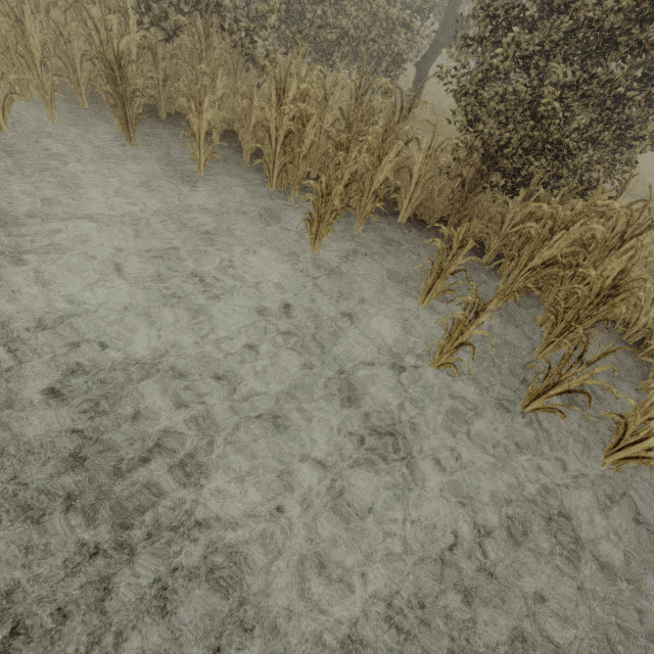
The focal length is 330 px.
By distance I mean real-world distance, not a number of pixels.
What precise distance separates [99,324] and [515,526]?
13.7 ft

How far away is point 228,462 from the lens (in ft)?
8.49

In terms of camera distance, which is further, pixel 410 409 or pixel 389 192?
pixel 389 192

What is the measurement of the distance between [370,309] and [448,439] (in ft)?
5.91

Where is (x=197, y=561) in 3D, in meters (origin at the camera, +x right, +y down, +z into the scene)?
(-0.84, 1.53, 2.13)

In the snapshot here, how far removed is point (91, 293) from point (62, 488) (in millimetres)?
1962

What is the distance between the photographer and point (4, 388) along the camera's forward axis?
257 centimetres

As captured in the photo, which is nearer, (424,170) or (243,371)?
(243,371)

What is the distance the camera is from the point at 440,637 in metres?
2.15

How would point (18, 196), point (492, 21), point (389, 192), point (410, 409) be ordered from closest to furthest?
point (410, 409), point (18, 196), point (492, 21), point (389, 192)

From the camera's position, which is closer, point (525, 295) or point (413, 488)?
point (413, 488)

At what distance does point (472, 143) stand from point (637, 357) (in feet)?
13.6

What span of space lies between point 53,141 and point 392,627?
24.5 feet

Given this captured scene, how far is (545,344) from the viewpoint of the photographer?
415cm

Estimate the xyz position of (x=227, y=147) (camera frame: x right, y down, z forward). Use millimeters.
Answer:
(-1980, -3565, 6500)

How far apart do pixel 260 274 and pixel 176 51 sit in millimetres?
6166

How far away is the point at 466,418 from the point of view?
11.1 ft

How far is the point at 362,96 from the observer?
5.74 m

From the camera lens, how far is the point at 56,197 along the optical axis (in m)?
4.29

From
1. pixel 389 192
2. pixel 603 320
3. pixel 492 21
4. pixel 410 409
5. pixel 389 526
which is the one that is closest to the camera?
pixel 389 526

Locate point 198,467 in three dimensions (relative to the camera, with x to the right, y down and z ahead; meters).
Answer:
(-0.99, 1.08, 2.51)

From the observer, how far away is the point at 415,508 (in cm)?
268

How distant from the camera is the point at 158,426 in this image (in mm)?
2648
